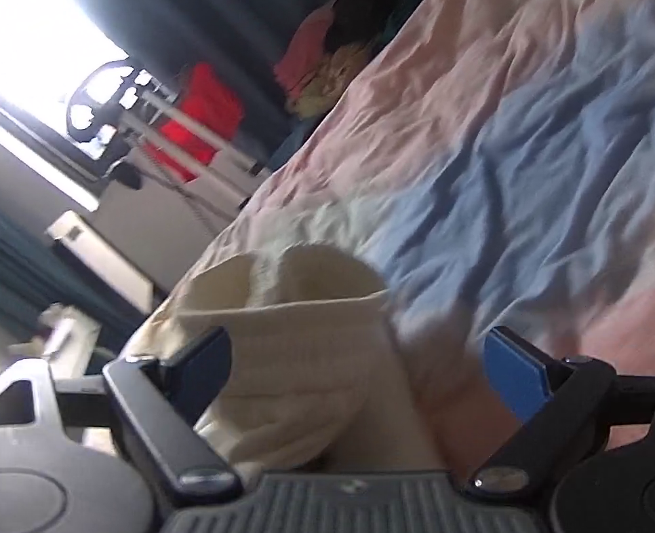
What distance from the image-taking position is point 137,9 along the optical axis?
1.415 m

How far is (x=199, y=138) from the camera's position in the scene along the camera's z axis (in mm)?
1368

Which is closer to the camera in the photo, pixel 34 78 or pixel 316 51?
pixel 316 51

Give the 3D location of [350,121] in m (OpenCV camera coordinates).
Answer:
(0.026, -0.173, 0.589)

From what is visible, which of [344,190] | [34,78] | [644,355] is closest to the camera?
[644,355]

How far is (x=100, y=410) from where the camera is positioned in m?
0.087

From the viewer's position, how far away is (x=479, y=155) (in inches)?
15.10

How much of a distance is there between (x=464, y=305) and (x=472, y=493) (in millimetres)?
253

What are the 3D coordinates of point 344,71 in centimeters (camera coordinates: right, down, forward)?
(4.0, -48.5, 119.8)

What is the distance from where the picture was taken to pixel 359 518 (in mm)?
54

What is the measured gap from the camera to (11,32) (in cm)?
153.1

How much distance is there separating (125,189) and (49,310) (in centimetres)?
60.3

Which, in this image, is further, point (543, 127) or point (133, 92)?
point (133, 92)

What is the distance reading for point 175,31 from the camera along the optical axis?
1468mm

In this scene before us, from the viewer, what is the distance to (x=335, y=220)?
0.530 meters

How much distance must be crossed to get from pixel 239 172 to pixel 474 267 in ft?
3.844

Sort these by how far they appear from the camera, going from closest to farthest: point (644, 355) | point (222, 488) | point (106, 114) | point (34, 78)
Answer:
point (222, 488) < point (644, 355) < point (106, 114) < point (34, 78)

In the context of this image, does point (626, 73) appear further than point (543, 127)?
No

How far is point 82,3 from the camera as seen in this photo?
137.9 centimetres

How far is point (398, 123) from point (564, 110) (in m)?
0.213

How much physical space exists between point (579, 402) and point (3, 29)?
2.166 m

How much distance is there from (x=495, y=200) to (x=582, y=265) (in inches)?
4.33

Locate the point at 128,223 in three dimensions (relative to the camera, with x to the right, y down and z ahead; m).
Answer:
(-0.796, -0.157, 1.905)
